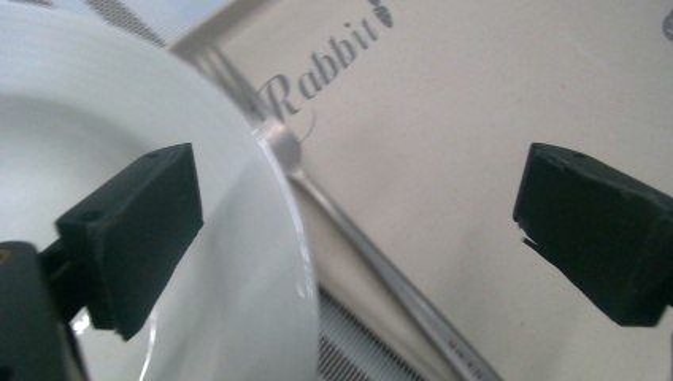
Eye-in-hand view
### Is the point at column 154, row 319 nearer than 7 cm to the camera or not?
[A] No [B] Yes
A

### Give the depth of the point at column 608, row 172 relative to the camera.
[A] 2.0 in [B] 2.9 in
B

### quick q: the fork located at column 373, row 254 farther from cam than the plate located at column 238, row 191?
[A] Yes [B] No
A

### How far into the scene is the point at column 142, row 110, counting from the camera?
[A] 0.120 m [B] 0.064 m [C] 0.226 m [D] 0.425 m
A

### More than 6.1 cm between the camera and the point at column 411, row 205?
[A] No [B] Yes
B

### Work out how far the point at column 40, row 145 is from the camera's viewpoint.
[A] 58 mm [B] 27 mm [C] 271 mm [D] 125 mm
D

